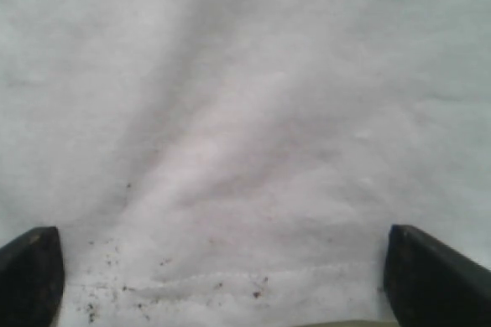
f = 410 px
Relative to the camera, the speckled hem at (206, 286) sits at a depth of 4.7 inches.
Relative to where the jaws point in the wrist view, the speckled hem at (206, 286) is 0.3 inches down.
